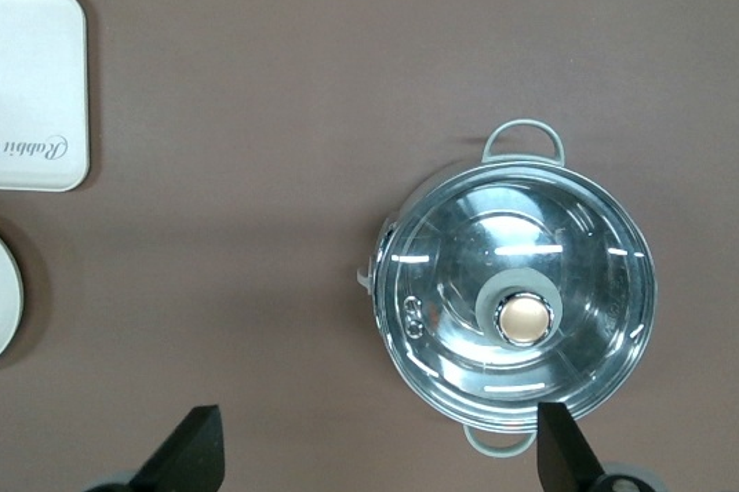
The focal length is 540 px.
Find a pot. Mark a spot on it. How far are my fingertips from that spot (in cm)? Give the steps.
Where the fingertips would meet: at (380, 412), depth ≈ 16.4 cm
Pot: at (509, 279), depth ≈ 43.5 cm
Ahead = object depth - fingertip depth = 43.5 - 16.4 = 27.1 cm
Right of the fingertips ≈ 8.7 cm
Down from the fingertips ≈ -1.1 cm
Distance = √(ahead² + right² + down²) = √(27.1² + 8.7² + (-1.1)²) = 28.5 cm
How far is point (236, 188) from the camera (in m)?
0.596
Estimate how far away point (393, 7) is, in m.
0.568
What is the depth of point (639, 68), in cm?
56.6
